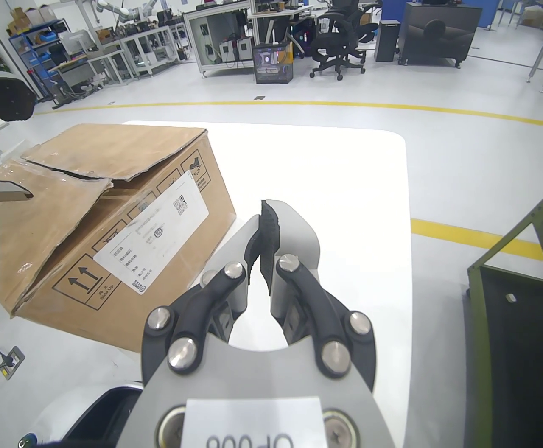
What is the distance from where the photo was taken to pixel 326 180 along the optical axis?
396mm

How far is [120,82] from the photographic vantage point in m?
3.965

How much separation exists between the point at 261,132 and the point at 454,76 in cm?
326.0

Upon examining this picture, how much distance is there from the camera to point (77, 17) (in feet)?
12.688

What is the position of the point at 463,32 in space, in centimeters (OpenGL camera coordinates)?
(254.4, 232.8, -215.7)

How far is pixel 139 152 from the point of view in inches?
8.82

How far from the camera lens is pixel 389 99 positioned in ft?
6.482

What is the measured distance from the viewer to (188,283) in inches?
11.26

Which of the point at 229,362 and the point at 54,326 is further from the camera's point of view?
the point at 54,326

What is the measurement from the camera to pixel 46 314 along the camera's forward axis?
14.2 cm

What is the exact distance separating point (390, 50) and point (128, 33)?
476.5 centimetres

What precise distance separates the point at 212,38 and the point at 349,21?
200.5 cm

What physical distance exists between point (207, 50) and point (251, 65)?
0.785 meters

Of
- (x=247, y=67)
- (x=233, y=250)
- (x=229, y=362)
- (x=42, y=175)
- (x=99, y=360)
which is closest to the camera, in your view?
(x=229, y=362)

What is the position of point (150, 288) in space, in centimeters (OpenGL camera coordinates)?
(-12.6, -8.1, -22.8)

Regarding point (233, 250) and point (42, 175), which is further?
point (42, 175)

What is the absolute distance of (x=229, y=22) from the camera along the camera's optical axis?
2.946m

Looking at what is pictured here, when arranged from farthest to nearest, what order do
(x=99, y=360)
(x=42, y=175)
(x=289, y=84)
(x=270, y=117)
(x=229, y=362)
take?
(x=289, y=84) > (x=270, y=117) > (x=99, y=360) > (x=42, y=175) > (x=229, y=362)

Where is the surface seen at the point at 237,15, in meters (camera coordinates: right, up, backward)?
(-0.374, 3.081, -2.926)

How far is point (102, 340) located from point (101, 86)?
5.943m

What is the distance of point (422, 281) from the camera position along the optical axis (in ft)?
2.728

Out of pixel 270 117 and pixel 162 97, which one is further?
pixel 162 97

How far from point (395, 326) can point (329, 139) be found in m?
0.409
